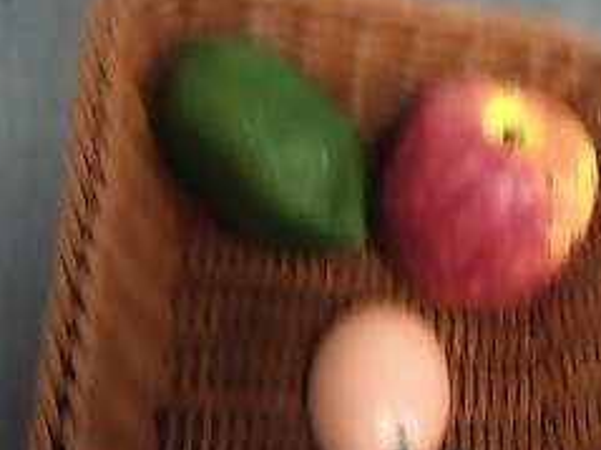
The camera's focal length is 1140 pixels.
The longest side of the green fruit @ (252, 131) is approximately 84 millimetres.
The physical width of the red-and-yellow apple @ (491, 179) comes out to 67 millimetres.
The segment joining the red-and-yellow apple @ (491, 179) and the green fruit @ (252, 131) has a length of 76 millimetres.
